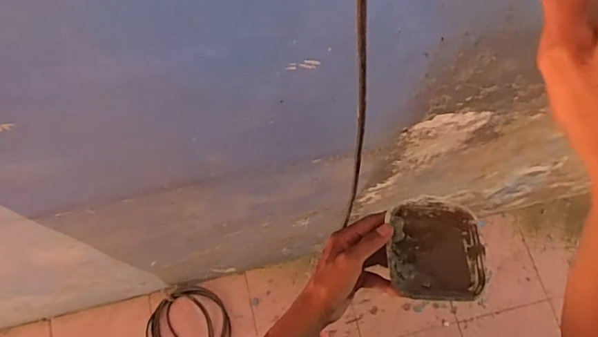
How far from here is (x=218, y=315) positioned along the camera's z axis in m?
1.392

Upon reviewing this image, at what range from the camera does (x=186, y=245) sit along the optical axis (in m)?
1.079

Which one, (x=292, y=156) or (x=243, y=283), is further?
(x=243, y=283)

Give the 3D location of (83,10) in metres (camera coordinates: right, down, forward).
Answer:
(-0.171, -0.125, 0.383)

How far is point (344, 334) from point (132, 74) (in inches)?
45.79

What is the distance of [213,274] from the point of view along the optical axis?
138.7 centimetres

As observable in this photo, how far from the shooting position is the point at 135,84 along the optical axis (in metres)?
0.477

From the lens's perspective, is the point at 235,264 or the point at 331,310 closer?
the point at 331,310

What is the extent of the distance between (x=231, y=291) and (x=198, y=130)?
945 mm

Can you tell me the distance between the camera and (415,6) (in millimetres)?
464

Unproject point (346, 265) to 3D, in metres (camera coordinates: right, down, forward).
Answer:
(0.052, 0.106, 0.526)

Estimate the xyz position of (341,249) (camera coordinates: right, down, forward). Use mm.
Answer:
(48, 92, 547)

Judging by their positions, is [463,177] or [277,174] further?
[463,177]

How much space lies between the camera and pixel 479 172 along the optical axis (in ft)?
3.466

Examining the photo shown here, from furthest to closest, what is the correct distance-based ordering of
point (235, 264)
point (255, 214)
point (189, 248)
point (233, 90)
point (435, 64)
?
point (235, 264) → point (189, 248) → point (255, 214) → point (435, 64) → point (233, 90)

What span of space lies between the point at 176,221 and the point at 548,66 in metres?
0.753

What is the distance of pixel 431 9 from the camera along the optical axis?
1.555 ft

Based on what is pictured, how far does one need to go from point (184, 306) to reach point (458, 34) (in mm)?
1156

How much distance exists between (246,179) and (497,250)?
100.1cm

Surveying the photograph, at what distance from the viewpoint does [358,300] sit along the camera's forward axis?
4.803ft

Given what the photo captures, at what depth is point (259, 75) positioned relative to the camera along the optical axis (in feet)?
1.669

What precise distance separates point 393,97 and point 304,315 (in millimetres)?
297

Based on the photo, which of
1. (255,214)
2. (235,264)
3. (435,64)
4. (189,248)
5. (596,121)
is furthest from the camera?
(235,264)
